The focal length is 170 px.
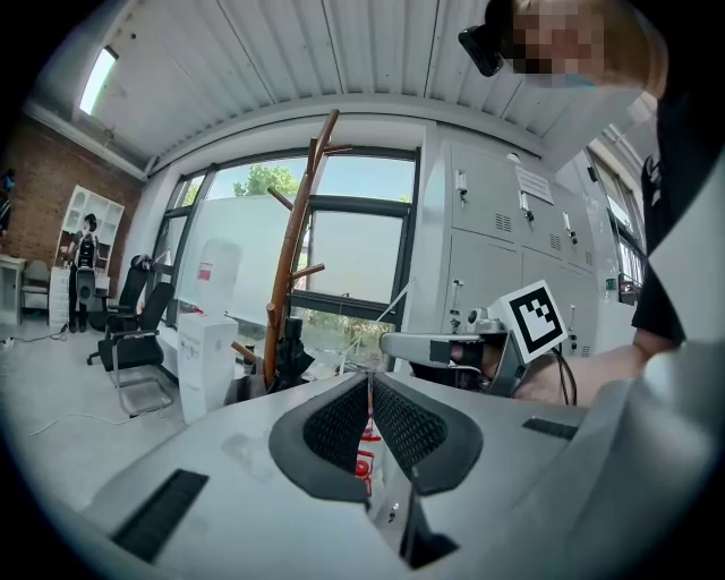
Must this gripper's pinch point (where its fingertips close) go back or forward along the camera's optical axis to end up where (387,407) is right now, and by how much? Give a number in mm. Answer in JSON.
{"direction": "back", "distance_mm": 21}

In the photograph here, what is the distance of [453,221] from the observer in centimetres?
51.7

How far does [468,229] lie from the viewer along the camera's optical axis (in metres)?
0.509

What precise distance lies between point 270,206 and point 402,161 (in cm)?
137.1

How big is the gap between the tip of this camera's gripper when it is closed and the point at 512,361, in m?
0.116

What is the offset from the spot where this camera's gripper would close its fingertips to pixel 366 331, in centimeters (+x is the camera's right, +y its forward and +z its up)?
(0.2, 122.8, -28.1)

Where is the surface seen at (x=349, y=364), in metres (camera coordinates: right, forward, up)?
(-0.113, 1.171, -0.539)

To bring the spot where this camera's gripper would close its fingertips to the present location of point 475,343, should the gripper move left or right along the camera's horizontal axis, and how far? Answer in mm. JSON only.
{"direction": "right", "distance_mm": 94}

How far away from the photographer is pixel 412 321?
80.7cm

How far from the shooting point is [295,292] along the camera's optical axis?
1277mm

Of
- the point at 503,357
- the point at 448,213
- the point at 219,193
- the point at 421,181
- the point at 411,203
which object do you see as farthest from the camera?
the point at 219,193

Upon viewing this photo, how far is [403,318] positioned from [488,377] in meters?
1.027

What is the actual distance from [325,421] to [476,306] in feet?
1.813

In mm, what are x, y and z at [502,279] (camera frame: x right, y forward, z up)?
(456, 480, 34)

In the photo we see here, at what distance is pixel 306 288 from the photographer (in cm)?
145.9

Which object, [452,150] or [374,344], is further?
[374,344]

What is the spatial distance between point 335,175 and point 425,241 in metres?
1.240

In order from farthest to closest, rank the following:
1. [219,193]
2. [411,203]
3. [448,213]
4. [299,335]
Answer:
[219,193] > [411,203] > [448,213] > [299,335]

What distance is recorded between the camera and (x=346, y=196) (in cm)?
131.6

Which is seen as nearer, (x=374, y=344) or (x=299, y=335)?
(x=299, y=335)

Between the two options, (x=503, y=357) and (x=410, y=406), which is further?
(x=503, y=357)

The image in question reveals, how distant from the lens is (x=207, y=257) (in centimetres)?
80.2

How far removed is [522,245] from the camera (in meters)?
0.482

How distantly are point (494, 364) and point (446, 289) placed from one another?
402 mm

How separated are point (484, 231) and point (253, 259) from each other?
1728 millimetres

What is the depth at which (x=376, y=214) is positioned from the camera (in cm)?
135.4

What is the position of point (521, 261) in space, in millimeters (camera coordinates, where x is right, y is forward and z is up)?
(554, 478, 101)
